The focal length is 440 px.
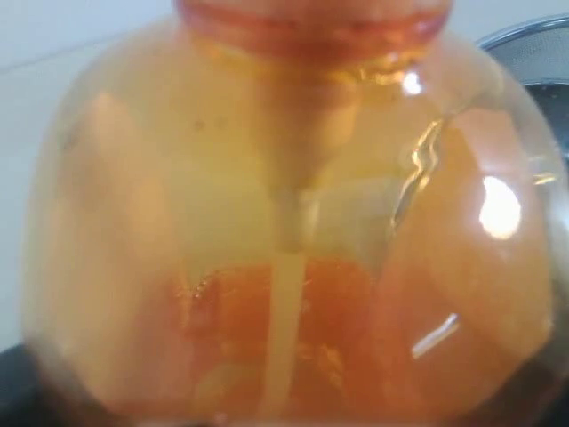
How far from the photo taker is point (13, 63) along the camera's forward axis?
386mm

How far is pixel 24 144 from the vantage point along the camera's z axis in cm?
34.3

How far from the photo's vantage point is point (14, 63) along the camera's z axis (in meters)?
0.387

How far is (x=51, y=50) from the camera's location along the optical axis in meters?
0.386
